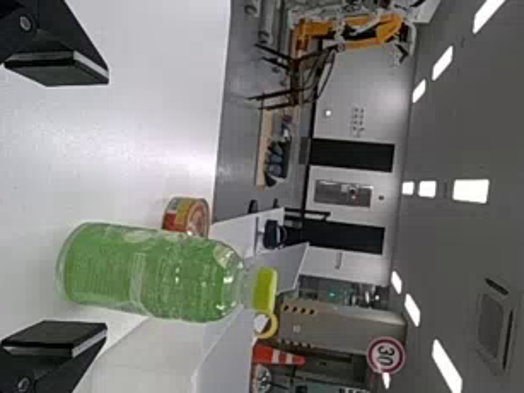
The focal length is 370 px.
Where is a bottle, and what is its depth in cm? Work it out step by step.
Location: (159, 274)
Opposite edges: (59, 262), (274, 287)
Apparent size = sqrt((274 - 59)^2 + (287 - 262)^2) = 216 px
Physical size: about 15.3 cm
Distance from the camera = focal length * physical size / apparent size = 370 * 15.3 / 216 = 26.2 cm
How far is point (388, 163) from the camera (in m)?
10.93
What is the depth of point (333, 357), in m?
11.59
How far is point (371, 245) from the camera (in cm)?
1118.5
